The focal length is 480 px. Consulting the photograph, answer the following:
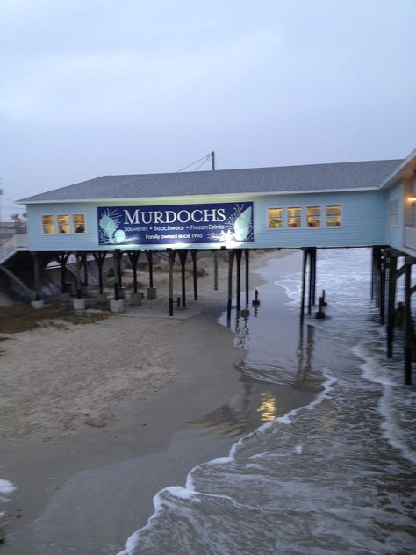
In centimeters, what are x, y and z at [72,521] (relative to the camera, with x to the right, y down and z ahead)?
(-211, 379, 743)

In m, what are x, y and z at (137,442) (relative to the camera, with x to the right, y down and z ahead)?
(-1.51, 3.52, 10.20)

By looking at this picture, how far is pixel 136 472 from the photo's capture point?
8914 millimetres

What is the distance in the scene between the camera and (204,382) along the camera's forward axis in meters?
14.1

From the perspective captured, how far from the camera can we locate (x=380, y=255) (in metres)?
24.8

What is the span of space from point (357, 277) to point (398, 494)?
37.1 metres

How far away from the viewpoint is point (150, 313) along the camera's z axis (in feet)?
82.1

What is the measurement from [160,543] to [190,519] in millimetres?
723

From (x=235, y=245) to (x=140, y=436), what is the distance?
524 inches

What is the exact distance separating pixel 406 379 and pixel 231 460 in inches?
282

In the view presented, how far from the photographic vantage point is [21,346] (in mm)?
17609

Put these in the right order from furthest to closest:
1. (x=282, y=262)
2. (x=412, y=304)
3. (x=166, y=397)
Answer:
(x=282, y=262)
(x=412, y=304)
(x=166, y=397)

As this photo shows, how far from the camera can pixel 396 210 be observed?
18.0 meters

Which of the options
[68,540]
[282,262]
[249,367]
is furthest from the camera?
[282,262]

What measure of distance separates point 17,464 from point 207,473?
3.61 meters

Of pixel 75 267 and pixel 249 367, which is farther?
pixel 75 267

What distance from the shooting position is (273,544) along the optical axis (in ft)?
23.6

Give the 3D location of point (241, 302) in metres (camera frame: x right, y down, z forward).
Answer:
(2.14, 1.59, 30.31)

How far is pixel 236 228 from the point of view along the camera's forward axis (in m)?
22.4

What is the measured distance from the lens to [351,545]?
23.8 feet

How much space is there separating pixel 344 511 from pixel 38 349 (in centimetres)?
1254

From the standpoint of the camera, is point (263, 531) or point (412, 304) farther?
point (412, 304)

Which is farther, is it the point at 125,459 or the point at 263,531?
the point at 125,459
